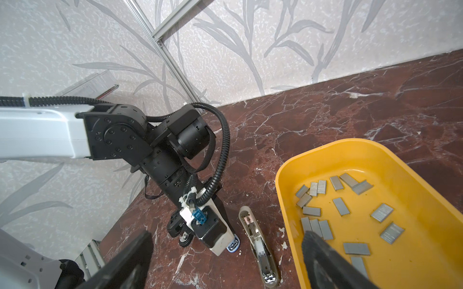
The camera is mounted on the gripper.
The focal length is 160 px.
With the gripper as reference, the staples sit to the right.
To reach the open stapler, the hand has to go right.
Seen from the wrist camera, the yellow tray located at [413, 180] is offset from the fingertips by 23.0 centimeters right.
The up/down move of the end effector in its own frame that lines it up with the open stapler is 18.0 centimeters down.
The open stapler lies ahead of the gripper tips, along the gripper axis, by 10.2 centimeters.
By my estimate, the staples are 26.4 centimeters from the camera.
